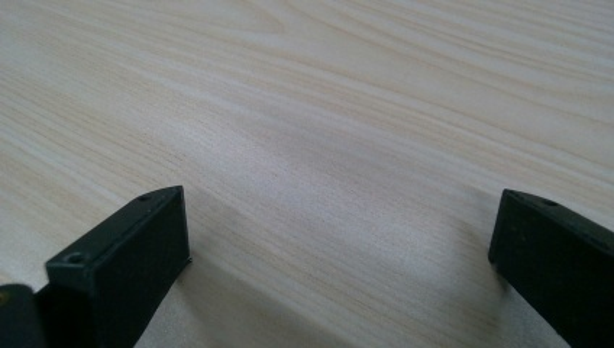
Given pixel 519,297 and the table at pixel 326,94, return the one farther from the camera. The table at pixel 326,94 is further.
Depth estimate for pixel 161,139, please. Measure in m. I'd say 0.116 m.
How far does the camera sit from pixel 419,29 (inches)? About 5.5 in.
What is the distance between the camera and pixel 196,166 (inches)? Roughly 4.4 in from the viewpoint.
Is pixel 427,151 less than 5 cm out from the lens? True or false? False.
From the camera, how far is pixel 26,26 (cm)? Around 14.2 cm.
